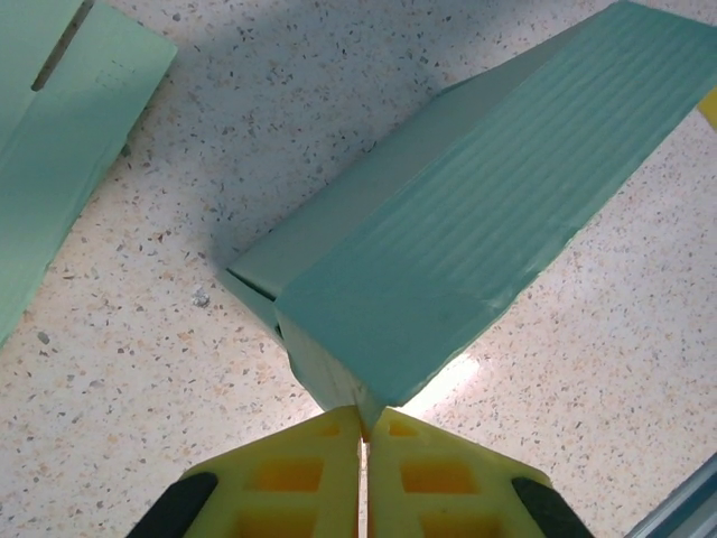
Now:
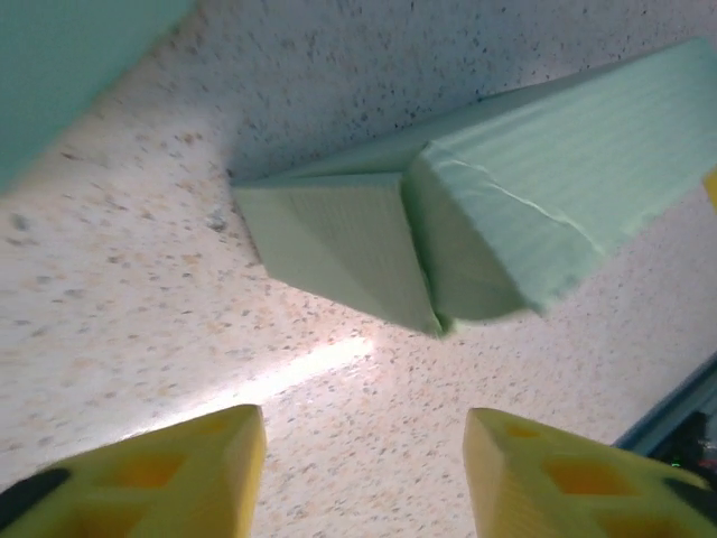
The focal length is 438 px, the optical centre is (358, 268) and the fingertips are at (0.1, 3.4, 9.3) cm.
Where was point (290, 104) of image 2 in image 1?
[243, 181]
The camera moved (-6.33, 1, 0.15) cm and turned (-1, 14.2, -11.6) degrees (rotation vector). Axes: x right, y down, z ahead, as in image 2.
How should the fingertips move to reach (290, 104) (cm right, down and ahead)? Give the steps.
Same point in image 1: (243, 181)
Lens distortion: small
Corrected for the turn = (243, 181) rotated by (1, -14.2, 11.6) degrees = (140, 129)
Disparity in x = 140 - 290 = -150 px
Pixels from centre = 140 - 358 = -218 px
Depth = (focal length × move right - pixels from centre × move ahead) / disparity = (438 × (-6.33) - (-218) × 0.15) / (-150) = (-2772.54 - (-32.7)) / (-150) = -2739.84 / (-150) = 18.3 cm
Right of the camera = (x - centre x) × depth / focal length = (290 - 358) × 18.3 / 438 = -2.8 cm
Down from the camera = (y - centre y) × depth / focal length = (104 - 268) × 18.3 / 438 = -6.9 cm
Offset = (right, down, depth) - fingertips = (-2.8, -6.9, 18.3) - (0.1, 3.4, 9.3) = (-2.9, -10.3, 9.0) cm
Between the fingers? no
